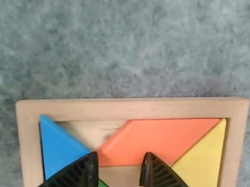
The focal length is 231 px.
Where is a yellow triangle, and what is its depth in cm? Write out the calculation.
Pixel: (200, 164)
Endpoints: (177, 161), (219, 168)
Size in the image = √((219 - 177)² + (168 - 161)²) = 43 px
Real size ≈ 2.5 cm
Depth = focal length · real size / size in the image = 231 · 2.5 / 43 = 13.4 cm
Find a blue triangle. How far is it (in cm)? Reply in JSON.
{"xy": [57, 148], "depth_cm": 11.9}
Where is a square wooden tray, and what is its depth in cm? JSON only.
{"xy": [129, 108], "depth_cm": 11.7}
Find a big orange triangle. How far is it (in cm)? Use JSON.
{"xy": [159, 141], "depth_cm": 12.4}
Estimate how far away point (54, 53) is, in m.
0.11
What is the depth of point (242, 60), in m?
0.13
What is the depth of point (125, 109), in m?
0.12
